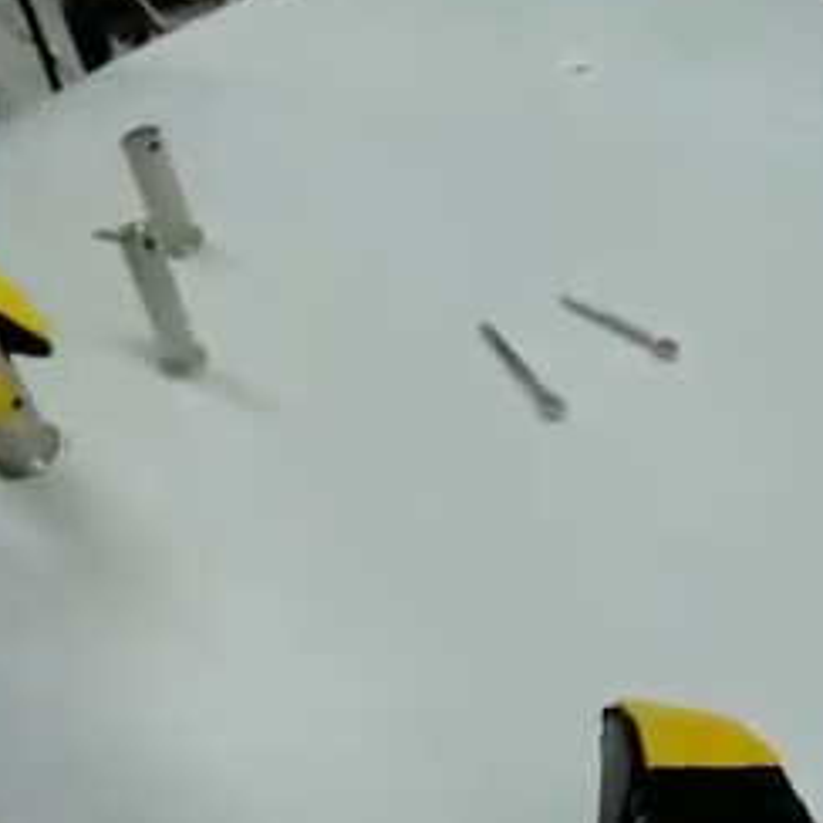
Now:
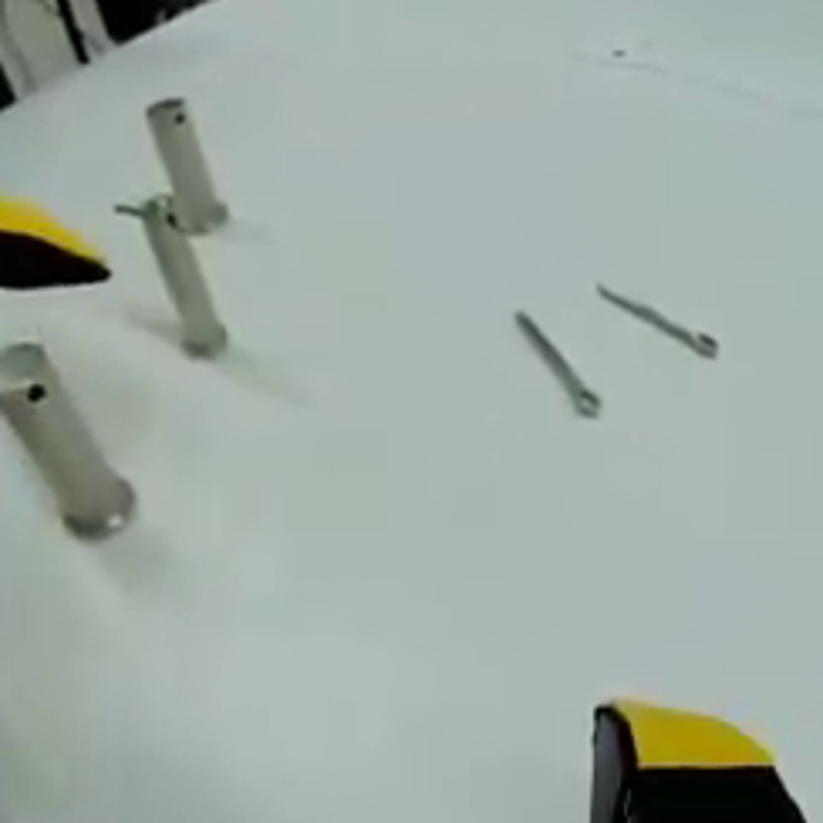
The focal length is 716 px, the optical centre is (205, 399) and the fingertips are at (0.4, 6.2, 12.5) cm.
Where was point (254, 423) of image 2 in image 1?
[232, 437]
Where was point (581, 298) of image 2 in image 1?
[545, 307]
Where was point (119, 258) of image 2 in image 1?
[91, 287]
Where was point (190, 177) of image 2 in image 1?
[166, 202]
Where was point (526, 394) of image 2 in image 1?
[496, 403]
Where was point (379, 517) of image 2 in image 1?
[353, 523]
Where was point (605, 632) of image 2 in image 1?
[579, 629]
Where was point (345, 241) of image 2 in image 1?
[317, 260]
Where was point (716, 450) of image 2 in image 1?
[682, 450]
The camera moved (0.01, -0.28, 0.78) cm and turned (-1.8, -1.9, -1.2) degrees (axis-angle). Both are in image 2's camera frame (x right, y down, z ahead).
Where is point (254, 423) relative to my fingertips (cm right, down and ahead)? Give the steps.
Match in image 1: (232, 437)
Lens distortion: small
With the camera's turn undone = (232, 437) rotated by (1.8, 1.9, 1.2) degrees = (255, 415)
Disparity in y = 415 - 423 = -8 px, too small to triangulate
Depth ≈ 23.6 cm
Right of the camera = (x - centre x) × depth / focal length = (254 - 205) × 23.6 / 716 = 1.6 cm
Down from the camera = (y - centre y) × depth / focal length = (423 - 399) × 23.6 / 716 = 0.8 cm
From the fingertips = (right, down, depth) - fingertips = (1.6, 0.8, 23.6) - (0.4, 6.2, 12.5) = (1.2, -5.4, 11.1) cm
Would closing now pinch that exact spot? no
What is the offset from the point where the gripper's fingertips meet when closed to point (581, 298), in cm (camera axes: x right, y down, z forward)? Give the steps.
Match in image 1: (545, 307)
Lens distortion: too large to triangulate
Depth ≈ 23.5 cm
Right of the camera ≈ 13.8 cm
Down from the camera ≈ -3.7 cm
From the fingertips = (right, down, depth) - fingertips = (13.8, -3.7, 23.5) - (0.4, 6.2, 12.5) = (13.4, -9.9, 11.0) cm
Would closing now pinch that exact spot? no
